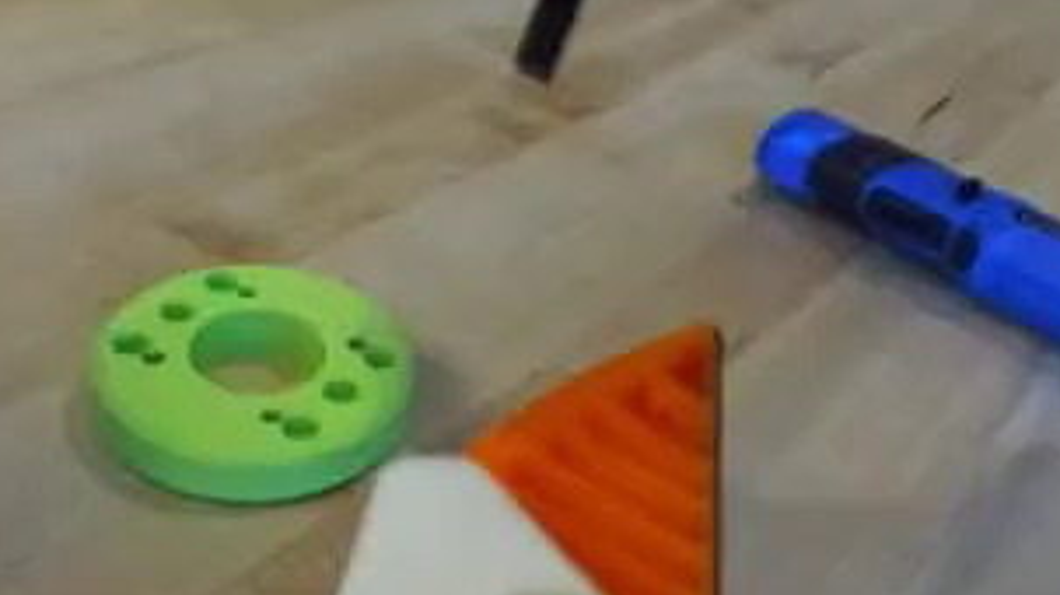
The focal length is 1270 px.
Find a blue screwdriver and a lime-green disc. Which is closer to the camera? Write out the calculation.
Blue screwdriver: at (1051, 278), depth ≈ 49.1 cm
Lime-green disc: at (250, 358), depth ≈ 39.1 cm
Comparison: 39.1 < 49.1
Closer: lime-green disc
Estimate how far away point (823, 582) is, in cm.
37.9
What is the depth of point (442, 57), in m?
0.586
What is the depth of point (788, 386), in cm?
45.1
